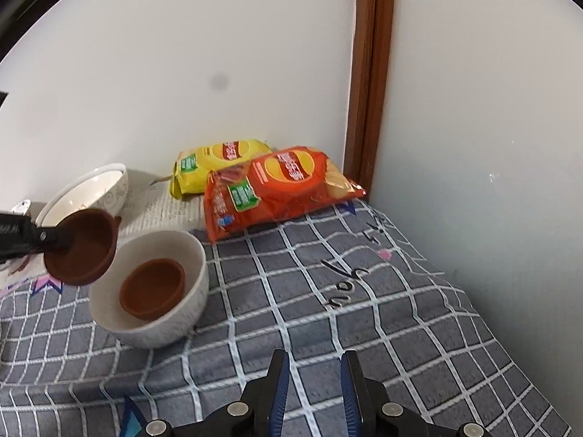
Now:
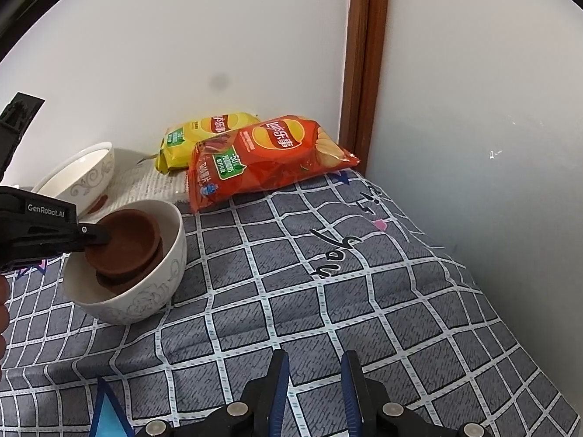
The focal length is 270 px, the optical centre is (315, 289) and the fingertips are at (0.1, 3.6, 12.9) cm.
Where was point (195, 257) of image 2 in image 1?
[215, 285]
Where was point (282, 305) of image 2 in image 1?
[298, 333]
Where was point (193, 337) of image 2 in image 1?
[219, 361]
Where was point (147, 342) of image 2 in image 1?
[175, 366]
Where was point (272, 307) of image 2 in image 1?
[290, 335]
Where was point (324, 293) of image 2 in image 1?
[336, 322]
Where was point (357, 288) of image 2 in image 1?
[365, 316]
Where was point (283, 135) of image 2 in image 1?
[294, 167]
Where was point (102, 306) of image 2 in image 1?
[132, 333]
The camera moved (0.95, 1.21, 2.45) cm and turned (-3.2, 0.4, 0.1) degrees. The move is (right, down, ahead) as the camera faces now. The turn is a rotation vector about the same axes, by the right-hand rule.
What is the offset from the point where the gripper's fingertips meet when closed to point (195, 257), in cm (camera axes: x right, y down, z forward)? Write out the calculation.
Match in image 1: (215, 285)
Lens distortion: too large to triangulate
Depth ≈ 23.7 cm
Right of the camera ≈ -11.3 cm
Down from the camera ≈ -3.1 cm
From the fingertips = (right, down, depth) - fingertips = (-11.3, -3.1, 23.7) - (0.1, 3.6, 12.9) = (-11.4, -6.7, 10.8) cm
Between the fingers? no
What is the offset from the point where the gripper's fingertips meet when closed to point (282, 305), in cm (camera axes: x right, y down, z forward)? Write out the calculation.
Match in image 1: (298, 333)
Lens distortion: too large to triangulate
Depth ≈ 19.5 cm
Right of the camera = (x - centre x) × depth / focal length = (282 - 315) × 19.5 / 270 = -2.4 cm
Down from the camera = (y - centre y) × depth / focal length = (305 - 289) × 19.5 / 270 = 1.2 cm
From the fingertips = (right, down, depth) - fingertips = (-2.4, 1.2, 19.5) - (0.1, 3.6, 12.9) = (-2.5, -2.4, 6.6) cm
Between the fingers? no
